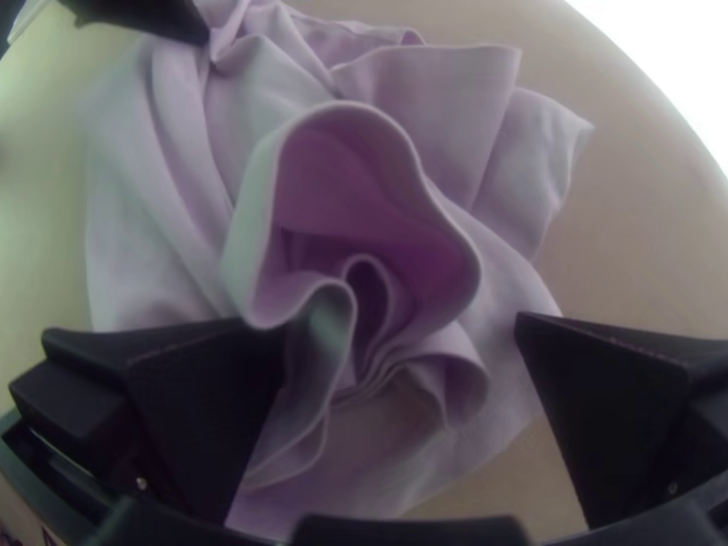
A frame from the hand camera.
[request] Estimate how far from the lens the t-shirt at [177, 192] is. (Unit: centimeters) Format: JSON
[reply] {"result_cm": 10.9}
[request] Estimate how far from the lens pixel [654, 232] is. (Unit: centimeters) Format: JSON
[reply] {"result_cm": 15.6}
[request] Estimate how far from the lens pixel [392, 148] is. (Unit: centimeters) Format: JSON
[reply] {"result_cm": 8.2}
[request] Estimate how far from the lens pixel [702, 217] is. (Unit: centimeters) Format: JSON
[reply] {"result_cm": 15.3}
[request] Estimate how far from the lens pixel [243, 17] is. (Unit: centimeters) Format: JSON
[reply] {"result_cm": 13.7}
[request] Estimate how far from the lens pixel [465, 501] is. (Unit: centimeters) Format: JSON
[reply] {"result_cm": 15.0}
